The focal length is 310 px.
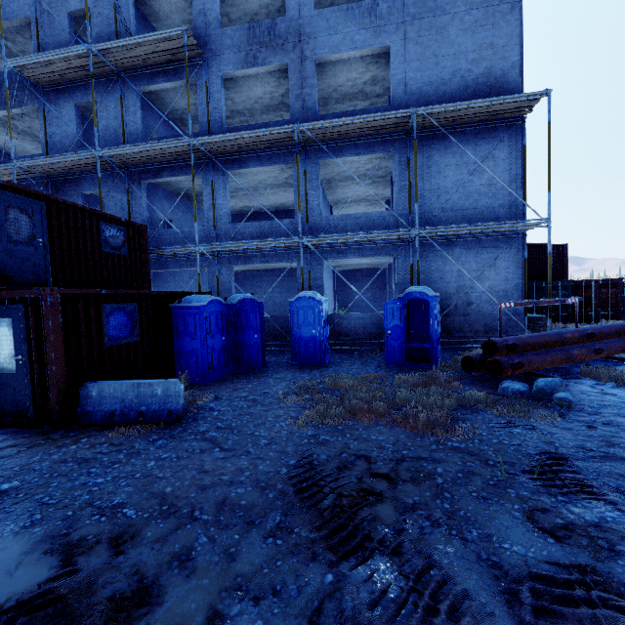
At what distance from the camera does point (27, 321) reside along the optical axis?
5828 millimetres

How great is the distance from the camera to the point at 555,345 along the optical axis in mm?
8367

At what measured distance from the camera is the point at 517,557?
2695 mm

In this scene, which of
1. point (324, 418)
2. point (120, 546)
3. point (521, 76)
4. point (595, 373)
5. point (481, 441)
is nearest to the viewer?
point (120, 546)

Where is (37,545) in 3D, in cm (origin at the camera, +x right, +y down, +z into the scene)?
(-263, 223, 299)

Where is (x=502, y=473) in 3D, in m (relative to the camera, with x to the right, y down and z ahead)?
(2.26, 1.91, 3.72)

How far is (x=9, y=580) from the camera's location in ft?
8.61

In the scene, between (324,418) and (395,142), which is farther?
(395,142)

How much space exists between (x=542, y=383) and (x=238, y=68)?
15.4 m

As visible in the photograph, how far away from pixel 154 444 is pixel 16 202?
6.94 m

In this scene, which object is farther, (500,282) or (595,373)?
(500,282)

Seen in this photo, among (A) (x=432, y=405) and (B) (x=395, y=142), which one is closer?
(A) (x=432, y=405)

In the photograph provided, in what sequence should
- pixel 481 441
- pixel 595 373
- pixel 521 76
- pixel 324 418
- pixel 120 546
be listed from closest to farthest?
pixel 120 546 → pixel 481 441 → pixel 324 418 → pixel 595 373 → pixel 521 76

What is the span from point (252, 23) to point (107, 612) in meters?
17.5

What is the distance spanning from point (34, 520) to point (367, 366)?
802 cm

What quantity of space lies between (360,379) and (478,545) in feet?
17.5

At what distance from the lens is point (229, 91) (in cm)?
1492

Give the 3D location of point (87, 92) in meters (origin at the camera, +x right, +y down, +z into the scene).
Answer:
(-10.19, -9.96, 14.14)

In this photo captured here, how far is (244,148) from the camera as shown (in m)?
12.6

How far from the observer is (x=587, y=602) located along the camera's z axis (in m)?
2.30

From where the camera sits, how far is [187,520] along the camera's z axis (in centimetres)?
328

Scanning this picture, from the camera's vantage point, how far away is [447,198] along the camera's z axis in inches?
469

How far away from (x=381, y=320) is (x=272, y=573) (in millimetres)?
10537
